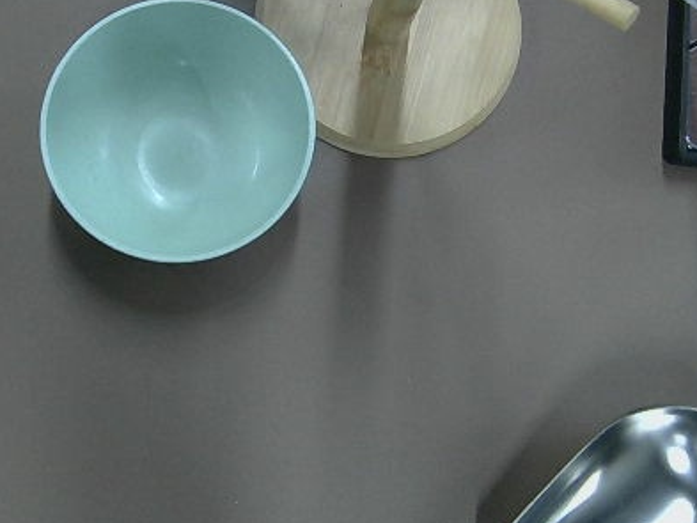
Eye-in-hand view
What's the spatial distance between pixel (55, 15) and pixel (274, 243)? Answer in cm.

roughly 18.1 cm

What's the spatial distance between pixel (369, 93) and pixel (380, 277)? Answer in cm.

roughly 10.2 cm

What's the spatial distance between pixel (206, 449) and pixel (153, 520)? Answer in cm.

roughly 4.5 cm

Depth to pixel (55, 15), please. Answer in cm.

Its depth is about 44.8 cm.

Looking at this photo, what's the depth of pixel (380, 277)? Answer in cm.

It's about 45.2 cm away.

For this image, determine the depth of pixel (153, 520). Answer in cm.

Estimated at 42.4 cm.

